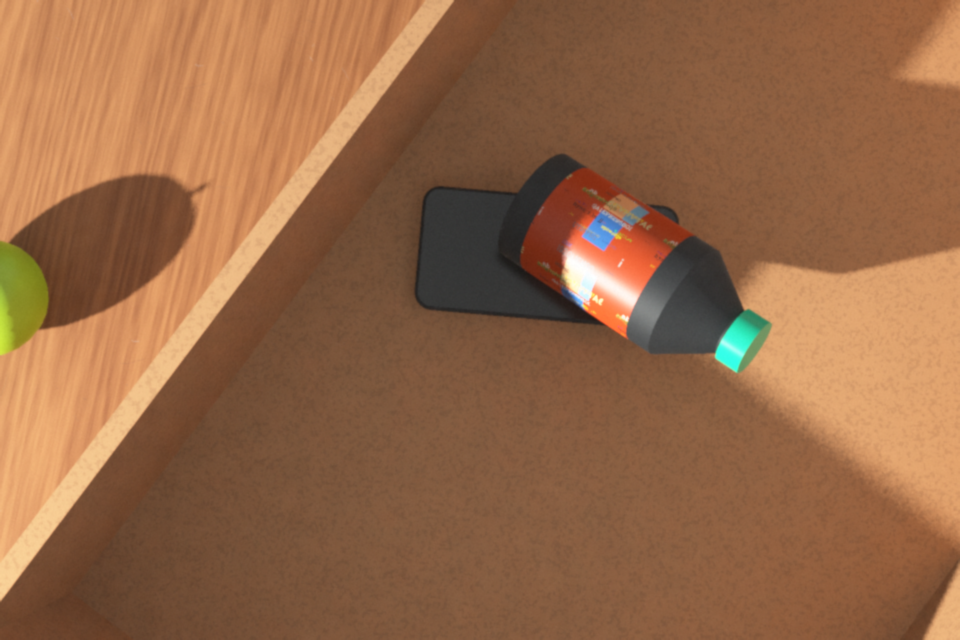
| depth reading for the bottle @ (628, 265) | 0.74 meters |
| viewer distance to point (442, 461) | 0.82 meters |
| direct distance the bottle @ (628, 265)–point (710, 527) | 0.17 meters |
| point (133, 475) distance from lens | 0.75 meters |
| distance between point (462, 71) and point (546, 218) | 0.12 meters |
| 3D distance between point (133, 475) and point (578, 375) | 0.25 meters |
